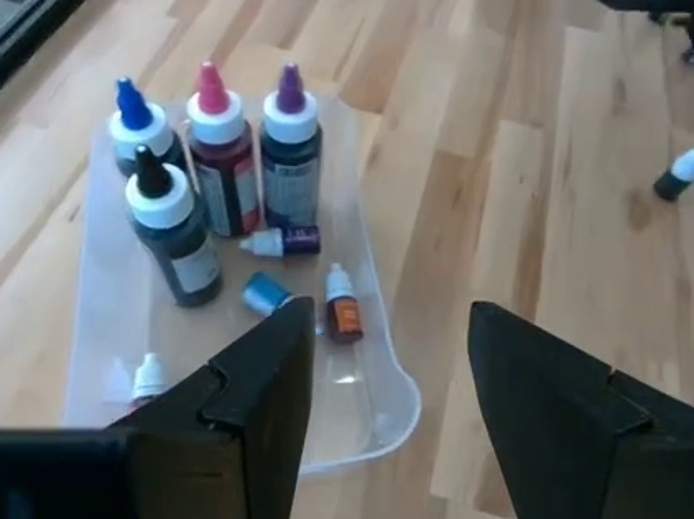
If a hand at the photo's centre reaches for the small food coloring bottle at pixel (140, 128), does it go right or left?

left

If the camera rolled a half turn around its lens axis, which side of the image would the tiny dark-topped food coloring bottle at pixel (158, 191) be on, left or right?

right

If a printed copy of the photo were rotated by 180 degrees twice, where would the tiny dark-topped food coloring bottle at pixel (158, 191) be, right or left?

left

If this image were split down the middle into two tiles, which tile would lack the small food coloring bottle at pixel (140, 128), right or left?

right

